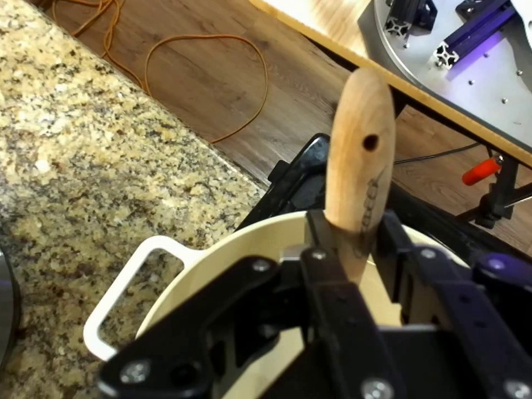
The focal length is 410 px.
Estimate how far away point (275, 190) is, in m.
0.376
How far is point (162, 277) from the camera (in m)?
0.409
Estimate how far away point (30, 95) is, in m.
0.449
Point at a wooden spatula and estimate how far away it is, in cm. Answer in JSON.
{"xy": [360, 150], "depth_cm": 13.7}
